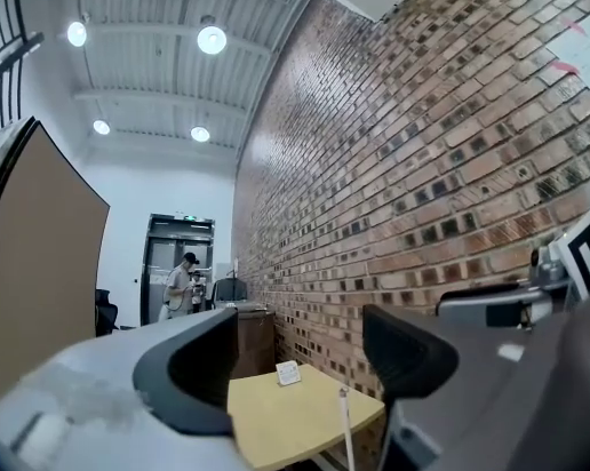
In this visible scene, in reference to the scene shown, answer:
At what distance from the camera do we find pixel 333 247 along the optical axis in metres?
0.849

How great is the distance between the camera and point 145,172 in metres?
4.114

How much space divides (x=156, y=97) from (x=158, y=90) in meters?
0.233

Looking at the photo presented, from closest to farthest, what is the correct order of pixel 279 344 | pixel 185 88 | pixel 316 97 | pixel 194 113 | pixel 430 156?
pixel 430 156 < pixel 316 97 < pixel 279 344 < pixel 185 88 < pixel 194 113

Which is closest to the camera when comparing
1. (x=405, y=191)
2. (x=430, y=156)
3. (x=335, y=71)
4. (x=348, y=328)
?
(x=430, y=156)

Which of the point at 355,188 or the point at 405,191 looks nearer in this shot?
the point at 405,191

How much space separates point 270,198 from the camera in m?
1.800

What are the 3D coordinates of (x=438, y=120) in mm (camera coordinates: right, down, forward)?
(452, -353, 373)

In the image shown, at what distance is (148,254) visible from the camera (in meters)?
3.953

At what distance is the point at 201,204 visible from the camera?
189.62 inches

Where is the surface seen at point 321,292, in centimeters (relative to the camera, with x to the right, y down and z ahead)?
(14.4, 30.9, 91.4)

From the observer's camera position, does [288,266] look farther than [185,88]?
No

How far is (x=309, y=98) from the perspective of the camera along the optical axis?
1142mm

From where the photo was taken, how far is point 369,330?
0.083 meters

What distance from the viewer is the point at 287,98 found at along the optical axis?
158.9 cm

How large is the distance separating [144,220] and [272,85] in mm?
4711

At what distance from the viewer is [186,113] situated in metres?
3.776

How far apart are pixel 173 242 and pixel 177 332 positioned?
5.481 m

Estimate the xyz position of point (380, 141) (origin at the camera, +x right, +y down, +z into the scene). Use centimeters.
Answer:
(34.4, -37.6, 58.9)

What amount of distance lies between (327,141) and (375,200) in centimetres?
52.4

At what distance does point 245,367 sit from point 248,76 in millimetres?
5142

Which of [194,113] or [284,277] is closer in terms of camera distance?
[284,277]

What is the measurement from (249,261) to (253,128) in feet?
9.866
